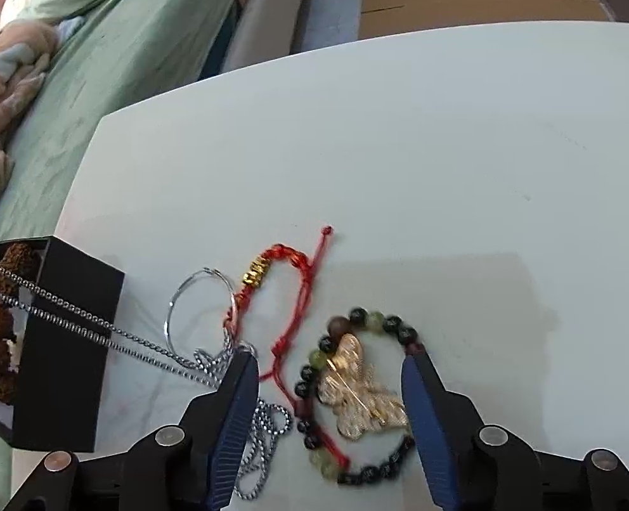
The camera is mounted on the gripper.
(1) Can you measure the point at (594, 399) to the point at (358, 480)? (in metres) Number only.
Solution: 0.095
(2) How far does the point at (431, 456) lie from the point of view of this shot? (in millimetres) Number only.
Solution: 80
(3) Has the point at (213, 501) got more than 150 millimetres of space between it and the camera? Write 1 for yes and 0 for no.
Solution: 0
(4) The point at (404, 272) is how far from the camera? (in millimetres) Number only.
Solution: 159
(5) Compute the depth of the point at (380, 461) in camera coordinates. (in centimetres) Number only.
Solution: 13.4
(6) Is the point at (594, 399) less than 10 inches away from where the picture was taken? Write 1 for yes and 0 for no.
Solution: 1
